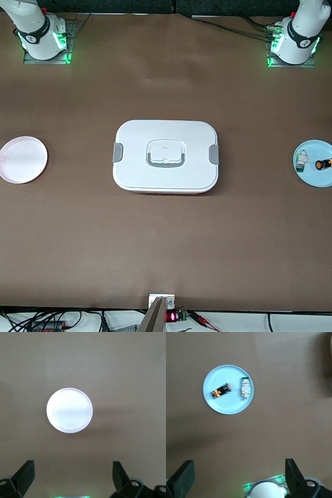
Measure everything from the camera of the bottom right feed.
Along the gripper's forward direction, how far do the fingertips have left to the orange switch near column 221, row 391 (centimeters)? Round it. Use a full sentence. Along the tool axis, the orange switch near column 221, row 391 sits beyond the tool tip by 40 cm.
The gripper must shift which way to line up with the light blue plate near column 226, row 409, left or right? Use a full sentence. With the gripper as reference, the light blue plate near column 226, row 409 sits to the left.
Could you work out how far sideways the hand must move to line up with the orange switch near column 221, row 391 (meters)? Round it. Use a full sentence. In the left-right direction, the orange switch near column 221, row 391 is displaced from the claw by 0.10 m left.
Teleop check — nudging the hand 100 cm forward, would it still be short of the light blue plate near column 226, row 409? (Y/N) N.
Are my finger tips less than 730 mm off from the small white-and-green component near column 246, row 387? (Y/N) Y.
